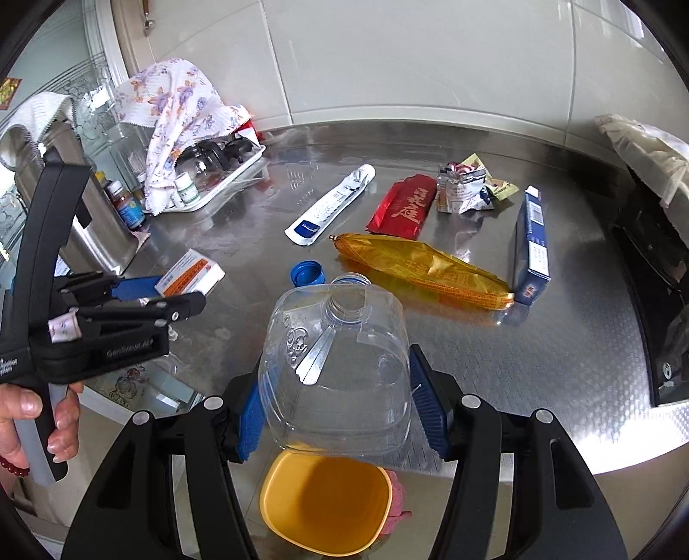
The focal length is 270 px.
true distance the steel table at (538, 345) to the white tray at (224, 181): 540 millimetres
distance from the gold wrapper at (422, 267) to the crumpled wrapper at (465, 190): 98 millimetres
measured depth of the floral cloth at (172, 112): 366 millimetres
